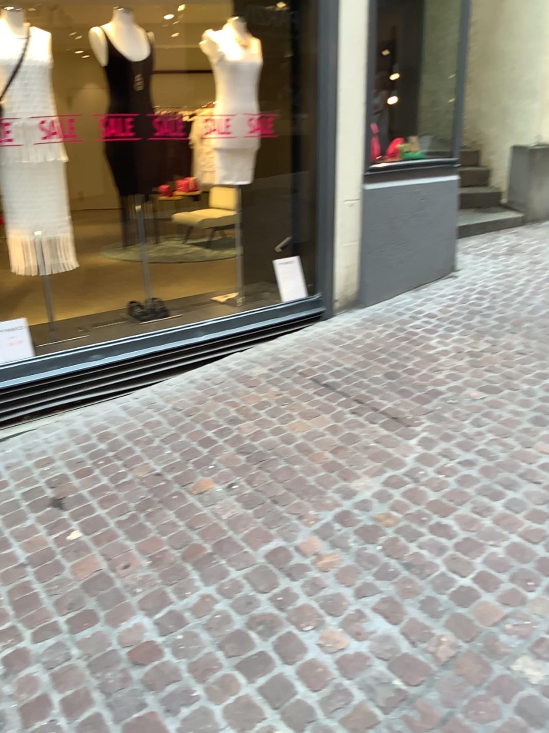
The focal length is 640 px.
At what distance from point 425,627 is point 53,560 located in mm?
1353

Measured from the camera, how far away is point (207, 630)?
6.64 feet

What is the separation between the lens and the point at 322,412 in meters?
3.27

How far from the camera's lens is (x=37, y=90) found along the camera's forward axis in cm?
319

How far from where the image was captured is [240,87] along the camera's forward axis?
3.94 m

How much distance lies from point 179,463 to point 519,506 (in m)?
1.46

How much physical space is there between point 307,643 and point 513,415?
1661 mm

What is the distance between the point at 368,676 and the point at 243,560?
25.1 inches

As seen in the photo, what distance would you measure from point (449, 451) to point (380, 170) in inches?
107

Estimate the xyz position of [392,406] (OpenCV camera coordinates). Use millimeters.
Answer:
(600, 203, 3265)

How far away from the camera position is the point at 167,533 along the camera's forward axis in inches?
97.9

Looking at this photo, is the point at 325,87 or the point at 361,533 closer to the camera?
the point at 361,533

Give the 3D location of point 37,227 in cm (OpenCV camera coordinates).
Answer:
(-126, -74, 341)

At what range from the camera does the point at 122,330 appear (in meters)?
3.93

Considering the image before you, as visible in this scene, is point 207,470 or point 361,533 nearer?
point 361,533

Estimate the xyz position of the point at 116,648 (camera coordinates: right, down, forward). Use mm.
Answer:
(-487, 871, 1985)

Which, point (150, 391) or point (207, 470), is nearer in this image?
point (207, 470)

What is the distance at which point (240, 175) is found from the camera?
13.9 ft

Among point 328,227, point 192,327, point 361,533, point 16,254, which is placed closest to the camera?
point 361,533

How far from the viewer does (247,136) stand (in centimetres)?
403

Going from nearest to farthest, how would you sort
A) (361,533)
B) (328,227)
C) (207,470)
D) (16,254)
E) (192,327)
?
(361,533) → (207,470) → (16,254) → (192,327) → (328,227)

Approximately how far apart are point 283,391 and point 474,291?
79.4 inches

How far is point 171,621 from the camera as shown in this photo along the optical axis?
2069 millimetres
